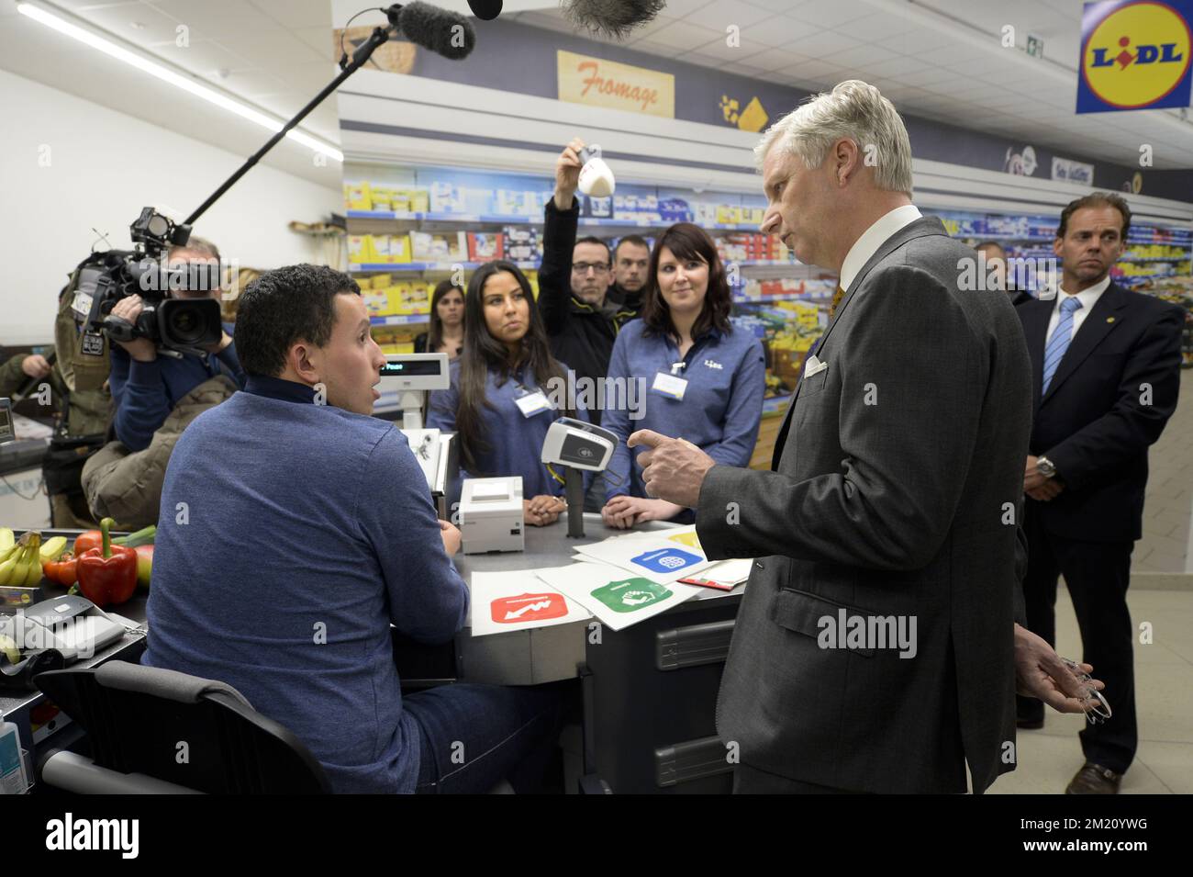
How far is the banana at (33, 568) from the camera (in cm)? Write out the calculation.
Edge pixels: (39, 548), (30, 587)
Real span: about 10.8 cm
Span in the image = sqrt((39 - 30)^2 + (587 - 548)^2) = 40 px
Focal length: about 690 px
Distance from the camera = focal length * real span / span in the image = 690 * 10.8 / 40 = 186.3 cm
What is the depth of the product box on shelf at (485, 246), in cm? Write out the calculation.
Edge pixels: (467, 248), (503, 248)
Real span: about 23.8 cm
Span in the image = 503 - 467 = 36 px
Distance from the camera = focal length * real span / span in the image = 690 * 23.8 / 36 = 456.2 cm
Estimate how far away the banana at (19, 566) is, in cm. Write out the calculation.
Edge pixels: (25, 547), (10, 585)
Real span: about 10.8 cm
Span in the image = sqrt((25 - 10)^2 + (585 - 547)^2) = 41 px
Distance from the camera = focal length * real span / span in the image = 690 * 10.8 / 41 = 181.8 cm
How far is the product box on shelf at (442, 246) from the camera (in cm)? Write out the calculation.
Edge pixels: (411, 246), (466, 247)
Real span: about 35.2 cm
Span in the image = sqrt((466 - 411)^2 + (247 - 246)^2) = 55 px
Distance from the camera = focal length * real span / span in the image = 690 * 35.2 / 55 = 441.6 cm
